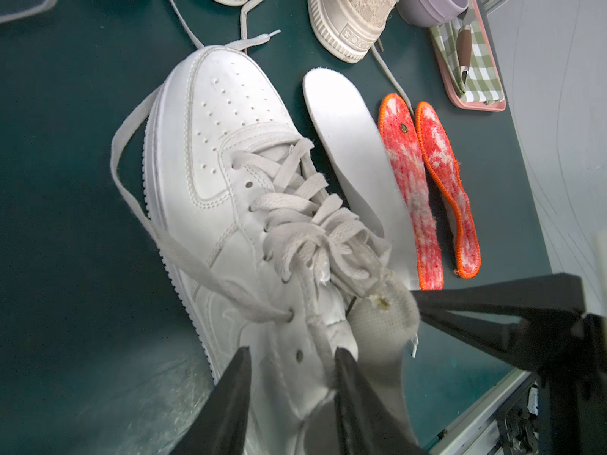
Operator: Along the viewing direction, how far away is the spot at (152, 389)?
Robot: 5.8 in
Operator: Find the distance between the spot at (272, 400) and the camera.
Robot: 4.0 in
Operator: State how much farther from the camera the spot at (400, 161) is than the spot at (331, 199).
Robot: 6.1 in
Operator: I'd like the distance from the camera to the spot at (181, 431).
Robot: 5.9 in
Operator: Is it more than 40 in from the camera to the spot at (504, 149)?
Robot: no
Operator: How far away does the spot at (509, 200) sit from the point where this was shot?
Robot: 18.8 in
